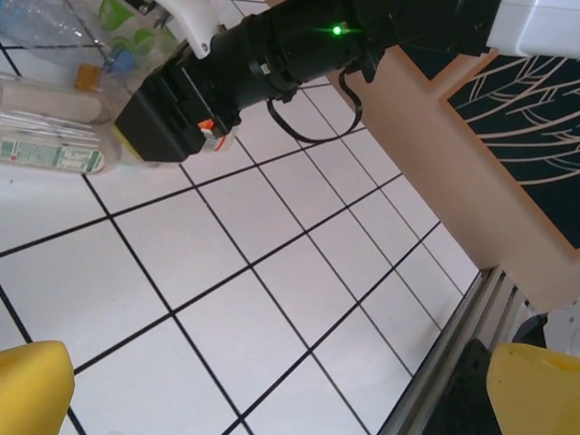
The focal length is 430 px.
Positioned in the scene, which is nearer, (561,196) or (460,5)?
(460,5)

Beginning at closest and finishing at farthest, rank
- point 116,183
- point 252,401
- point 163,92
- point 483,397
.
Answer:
point 163,92 < point 252,401 < point 116,183 < point 483,397

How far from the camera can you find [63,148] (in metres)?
0.33

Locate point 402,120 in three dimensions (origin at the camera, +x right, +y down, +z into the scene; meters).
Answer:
(0.199, -0.172, 0.757)

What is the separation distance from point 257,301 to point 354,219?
0.21m

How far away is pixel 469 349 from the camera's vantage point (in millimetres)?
545

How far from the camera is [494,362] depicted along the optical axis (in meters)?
0.10

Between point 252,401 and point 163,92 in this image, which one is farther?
point 252,401

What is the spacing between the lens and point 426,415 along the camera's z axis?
44.7 centimetres

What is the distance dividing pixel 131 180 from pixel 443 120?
1.761ft

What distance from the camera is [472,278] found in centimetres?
66.6

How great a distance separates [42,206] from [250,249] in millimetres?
194

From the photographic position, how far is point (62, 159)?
1.099 ft

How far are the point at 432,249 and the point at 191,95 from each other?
18.59 inches

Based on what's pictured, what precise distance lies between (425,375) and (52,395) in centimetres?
46.5

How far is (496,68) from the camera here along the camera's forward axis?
65.1 centimetres

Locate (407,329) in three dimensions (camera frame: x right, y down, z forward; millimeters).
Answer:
(140, 133, 513)

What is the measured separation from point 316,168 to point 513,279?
0.42 meters

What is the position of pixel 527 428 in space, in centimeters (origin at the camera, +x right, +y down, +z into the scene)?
(4.6, 4.0, 8.3)

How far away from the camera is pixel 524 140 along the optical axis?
2.172ft

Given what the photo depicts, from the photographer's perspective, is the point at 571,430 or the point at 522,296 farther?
the point at 522,296

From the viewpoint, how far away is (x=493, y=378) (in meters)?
0.10

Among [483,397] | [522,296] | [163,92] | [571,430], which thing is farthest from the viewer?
[522,296]
